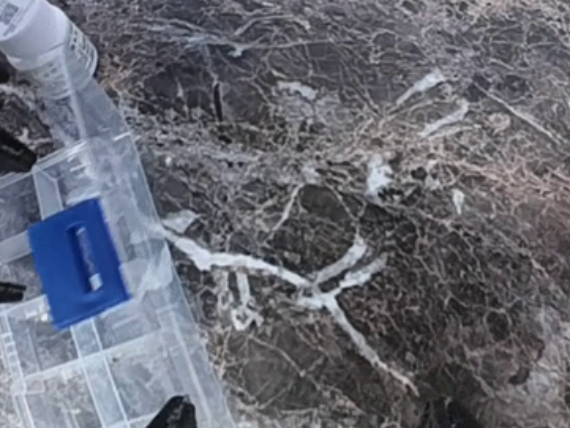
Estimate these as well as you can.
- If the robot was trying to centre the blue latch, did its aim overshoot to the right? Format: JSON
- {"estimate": "yes"}
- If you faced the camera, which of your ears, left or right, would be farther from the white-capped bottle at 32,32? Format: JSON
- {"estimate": "left"}
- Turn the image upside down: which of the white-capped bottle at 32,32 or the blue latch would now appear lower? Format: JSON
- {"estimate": "the white-capped bottle"}
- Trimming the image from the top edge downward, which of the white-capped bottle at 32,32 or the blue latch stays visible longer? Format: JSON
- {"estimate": "the blue latch"}
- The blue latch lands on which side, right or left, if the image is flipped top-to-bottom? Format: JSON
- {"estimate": "left"}
